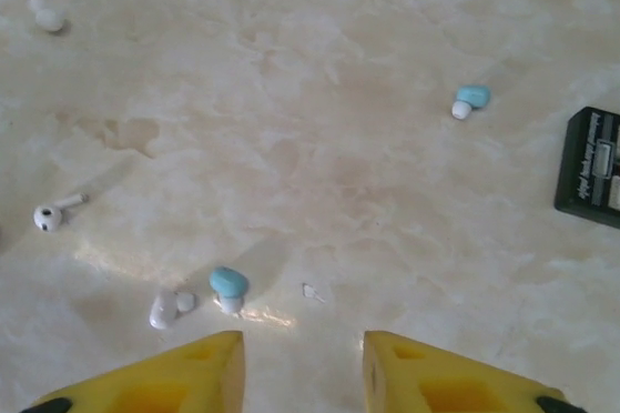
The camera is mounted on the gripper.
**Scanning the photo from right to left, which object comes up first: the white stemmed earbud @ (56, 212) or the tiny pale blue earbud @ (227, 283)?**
the tiny pale blue earbud

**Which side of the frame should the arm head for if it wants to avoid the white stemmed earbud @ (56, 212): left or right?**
right

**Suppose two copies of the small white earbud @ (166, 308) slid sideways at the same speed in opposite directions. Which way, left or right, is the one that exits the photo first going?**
left

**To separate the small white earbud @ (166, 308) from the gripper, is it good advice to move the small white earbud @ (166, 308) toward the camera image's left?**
yes

